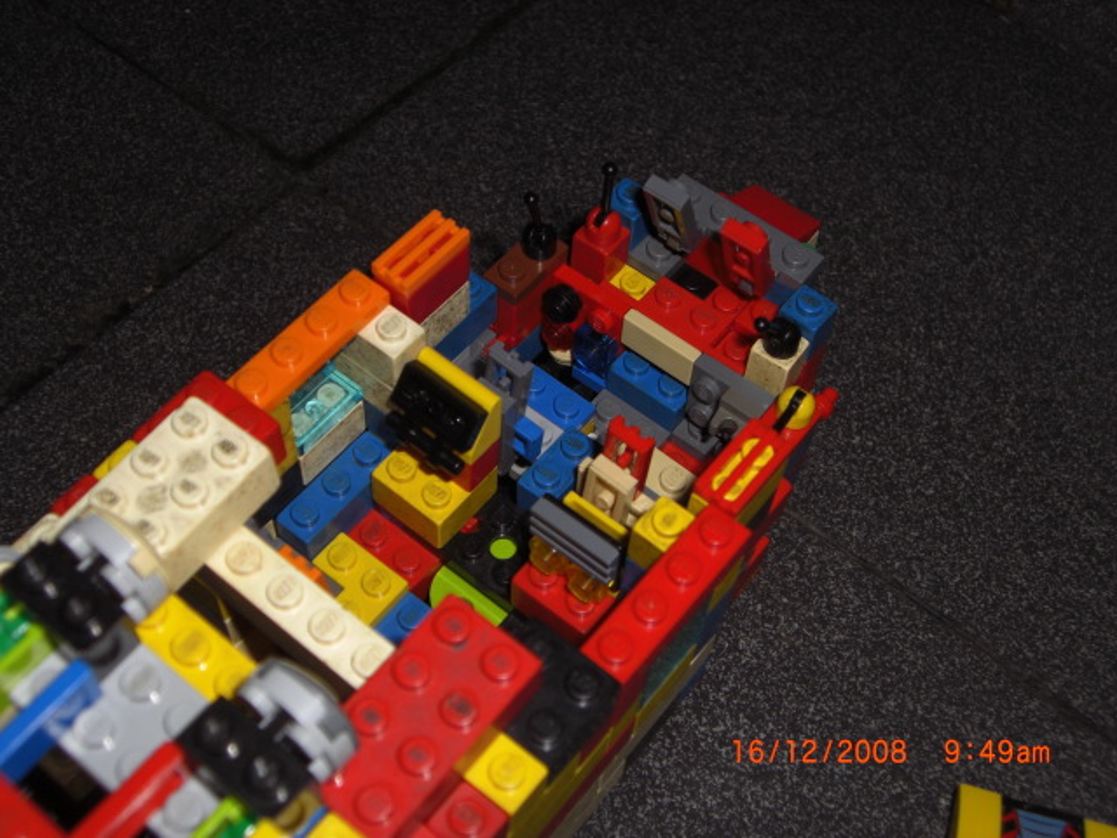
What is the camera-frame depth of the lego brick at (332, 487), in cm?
27.1
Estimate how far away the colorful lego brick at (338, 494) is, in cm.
27.1
